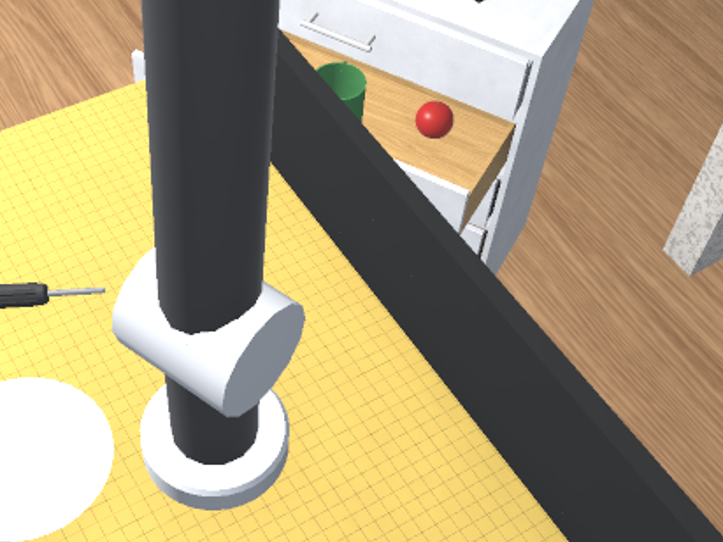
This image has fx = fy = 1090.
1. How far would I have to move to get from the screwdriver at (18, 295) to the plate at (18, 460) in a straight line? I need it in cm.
17.5 centimetres
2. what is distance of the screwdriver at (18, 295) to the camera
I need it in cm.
105.1 centimetres
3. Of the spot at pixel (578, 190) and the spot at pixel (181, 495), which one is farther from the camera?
The spot at pixel (578, 190)
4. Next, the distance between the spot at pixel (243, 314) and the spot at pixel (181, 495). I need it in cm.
23.0 centimetres
